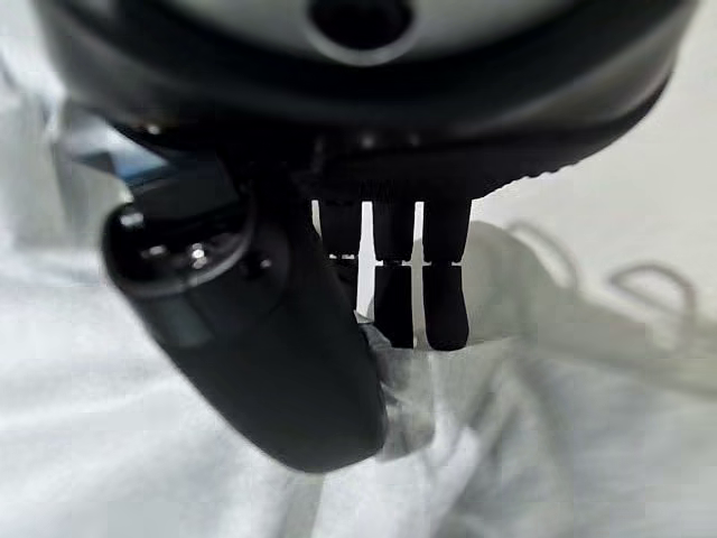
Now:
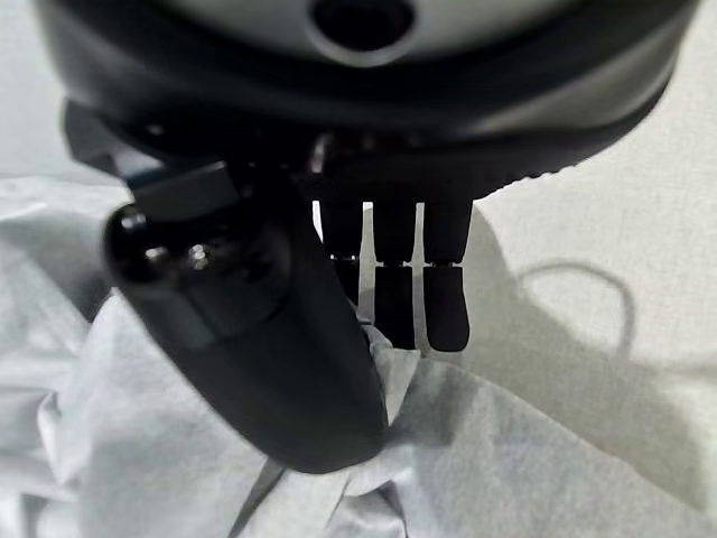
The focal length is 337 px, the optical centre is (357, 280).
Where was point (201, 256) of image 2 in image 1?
moved
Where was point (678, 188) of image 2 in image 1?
out of view
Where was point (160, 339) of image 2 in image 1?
on the gripper
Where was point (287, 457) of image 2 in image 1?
on the gripper
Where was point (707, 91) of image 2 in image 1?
out of view
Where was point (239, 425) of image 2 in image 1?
on the gripper
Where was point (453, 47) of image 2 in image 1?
on the gripper
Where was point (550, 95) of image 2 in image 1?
on the gripper
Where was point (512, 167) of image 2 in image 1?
on the gripper
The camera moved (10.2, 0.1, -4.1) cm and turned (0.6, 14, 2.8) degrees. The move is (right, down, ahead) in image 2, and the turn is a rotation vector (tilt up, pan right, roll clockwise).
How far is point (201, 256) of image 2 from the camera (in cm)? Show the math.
Same point in image 1: it moved, so can't triangulate
Depth by eye ≈ 5.6 cm
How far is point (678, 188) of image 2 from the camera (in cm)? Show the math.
Same point in image 1: out of view, so can't triangulate
Depth by eye ≈ 17.9 cm
